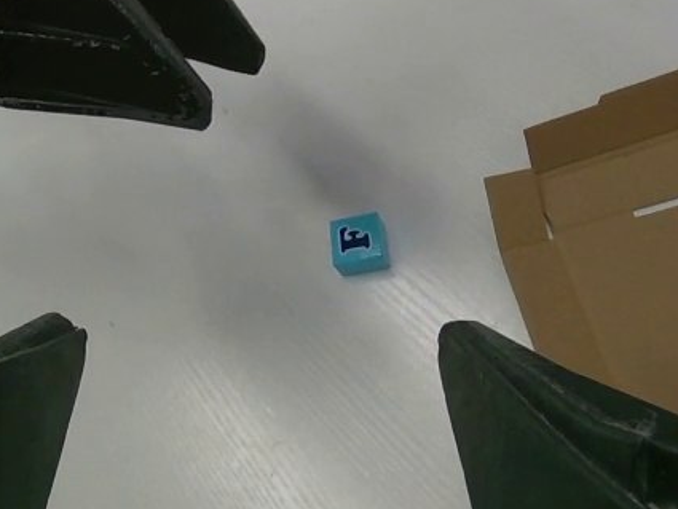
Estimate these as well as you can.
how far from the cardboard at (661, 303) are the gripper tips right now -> 9.6 inches
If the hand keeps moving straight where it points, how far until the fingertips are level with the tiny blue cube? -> 6.1 inches
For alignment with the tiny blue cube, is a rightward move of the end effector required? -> yes
